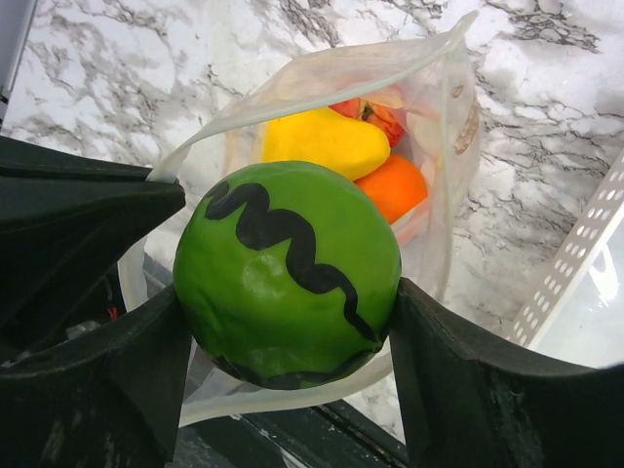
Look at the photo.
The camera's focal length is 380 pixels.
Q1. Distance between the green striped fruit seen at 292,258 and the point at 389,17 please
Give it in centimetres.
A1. 30.7 centimetres

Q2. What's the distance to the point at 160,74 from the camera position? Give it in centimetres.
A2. 40.8 centimetres

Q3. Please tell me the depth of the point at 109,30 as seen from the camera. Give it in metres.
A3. 0.421 metres

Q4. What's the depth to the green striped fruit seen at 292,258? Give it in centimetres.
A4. 10.7 centimetres

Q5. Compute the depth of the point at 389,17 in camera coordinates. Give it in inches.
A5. 13.0 inches

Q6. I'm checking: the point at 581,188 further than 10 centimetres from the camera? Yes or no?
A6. yes

